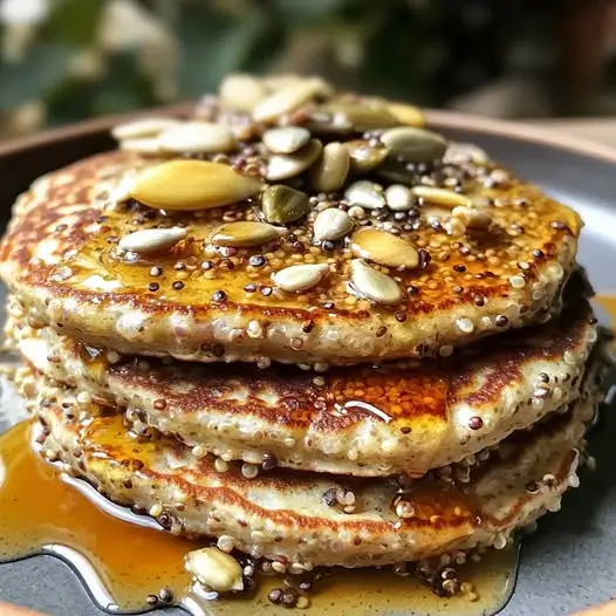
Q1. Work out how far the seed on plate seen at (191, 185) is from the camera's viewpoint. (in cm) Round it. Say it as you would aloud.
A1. twenty-seven centimetres

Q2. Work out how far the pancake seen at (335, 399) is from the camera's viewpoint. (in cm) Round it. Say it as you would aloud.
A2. twenty-five centimetres

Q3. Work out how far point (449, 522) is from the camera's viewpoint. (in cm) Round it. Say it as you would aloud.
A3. twenty-five centimetres

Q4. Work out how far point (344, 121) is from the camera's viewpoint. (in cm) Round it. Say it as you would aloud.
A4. thirty centimetres

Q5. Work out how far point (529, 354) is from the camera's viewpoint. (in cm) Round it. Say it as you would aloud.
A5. twenty-six centimetres

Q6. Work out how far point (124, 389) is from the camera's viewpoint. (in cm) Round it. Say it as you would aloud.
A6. twenty-five centimetres

